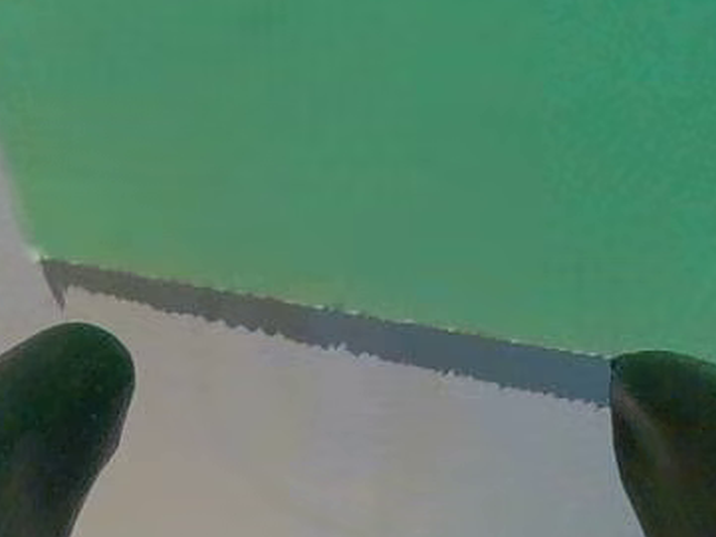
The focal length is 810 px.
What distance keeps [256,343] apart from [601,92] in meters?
0.126

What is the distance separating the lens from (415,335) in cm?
22.7

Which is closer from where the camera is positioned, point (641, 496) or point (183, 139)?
point (641, 496)

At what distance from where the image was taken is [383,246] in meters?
0.203

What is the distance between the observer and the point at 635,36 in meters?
0.155

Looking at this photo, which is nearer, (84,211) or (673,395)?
(673,395)

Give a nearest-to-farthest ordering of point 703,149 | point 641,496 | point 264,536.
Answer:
point 641,496 → point 703,149 → point 264,536

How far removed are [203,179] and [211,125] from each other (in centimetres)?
1.7

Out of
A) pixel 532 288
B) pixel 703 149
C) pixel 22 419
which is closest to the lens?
pixel 22 419

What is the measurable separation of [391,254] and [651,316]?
6.6 centimetres

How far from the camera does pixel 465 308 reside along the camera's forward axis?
21.4 cm

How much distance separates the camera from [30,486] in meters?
0.072

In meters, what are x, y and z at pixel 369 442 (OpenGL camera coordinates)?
(0.004, -0.059, -0.272)

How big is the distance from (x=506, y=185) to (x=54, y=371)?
0.399 ft

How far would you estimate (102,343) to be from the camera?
96mm

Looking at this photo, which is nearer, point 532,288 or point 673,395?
point 673,395

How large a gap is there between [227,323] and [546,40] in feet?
0.411

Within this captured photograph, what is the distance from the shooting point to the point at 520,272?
0.201m

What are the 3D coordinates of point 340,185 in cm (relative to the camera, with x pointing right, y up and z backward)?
(-0.4, 1.9, -19.0)

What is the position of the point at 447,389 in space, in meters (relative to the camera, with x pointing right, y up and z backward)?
(0.026, -0.037, -0.245)

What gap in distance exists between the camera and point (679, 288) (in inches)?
7.74

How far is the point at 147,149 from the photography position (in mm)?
192

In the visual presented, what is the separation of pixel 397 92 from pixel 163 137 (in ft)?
0.186
